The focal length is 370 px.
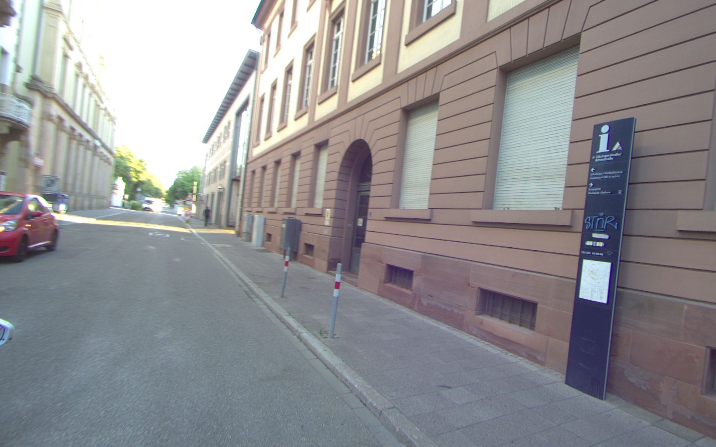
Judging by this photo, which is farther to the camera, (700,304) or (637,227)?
(637,227)

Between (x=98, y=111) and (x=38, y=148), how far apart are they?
1819cm

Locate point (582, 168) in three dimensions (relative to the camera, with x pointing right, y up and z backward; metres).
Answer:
(2.69, 0.76, -4.44)

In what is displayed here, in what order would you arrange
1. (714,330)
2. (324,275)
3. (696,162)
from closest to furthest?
(714,330) < (696,162) < (324,275)

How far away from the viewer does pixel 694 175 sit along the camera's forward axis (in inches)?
139

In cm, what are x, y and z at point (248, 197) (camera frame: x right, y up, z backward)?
(-687, 210, -2270)

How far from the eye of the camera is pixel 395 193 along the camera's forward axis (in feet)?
26.9

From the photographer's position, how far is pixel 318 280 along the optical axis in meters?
9.74

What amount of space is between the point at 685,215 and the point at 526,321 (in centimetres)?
226

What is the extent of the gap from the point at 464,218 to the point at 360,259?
4885 mm

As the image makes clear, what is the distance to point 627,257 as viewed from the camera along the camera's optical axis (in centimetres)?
395

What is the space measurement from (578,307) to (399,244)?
4015 millimetres

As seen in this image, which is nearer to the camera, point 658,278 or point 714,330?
point 714,330

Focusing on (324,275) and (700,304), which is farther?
(324,275)

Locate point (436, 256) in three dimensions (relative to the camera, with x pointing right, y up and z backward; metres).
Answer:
(1.40, -0.40, -6.71)

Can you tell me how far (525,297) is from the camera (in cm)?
494

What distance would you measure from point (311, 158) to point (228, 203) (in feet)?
67.3

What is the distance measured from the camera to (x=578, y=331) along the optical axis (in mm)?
3994

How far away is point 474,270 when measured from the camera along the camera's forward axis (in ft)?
18.9

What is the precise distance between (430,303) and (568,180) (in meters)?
3.04

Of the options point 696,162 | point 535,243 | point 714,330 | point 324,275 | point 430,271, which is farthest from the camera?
point 324,275

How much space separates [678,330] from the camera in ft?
11.4

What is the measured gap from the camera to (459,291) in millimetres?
6015
